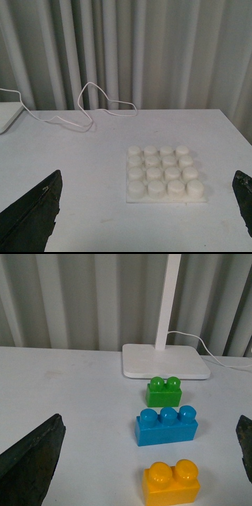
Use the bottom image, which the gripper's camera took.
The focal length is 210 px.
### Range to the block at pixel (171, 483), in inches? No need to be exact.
Somewhere near 9 in.

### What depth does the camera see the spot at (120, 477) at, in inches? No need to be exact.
That's 11 in.

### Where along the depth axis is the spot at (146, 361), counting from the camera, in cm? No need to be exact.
Somewhere near 54 cm.

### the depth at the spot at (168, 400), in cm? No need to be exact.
41 cm from the camera.

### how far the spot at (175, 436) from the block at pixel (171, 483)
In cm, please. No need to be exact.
The distance is about 10 cm.

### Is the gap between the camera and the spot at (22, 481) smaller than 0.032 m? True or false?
False

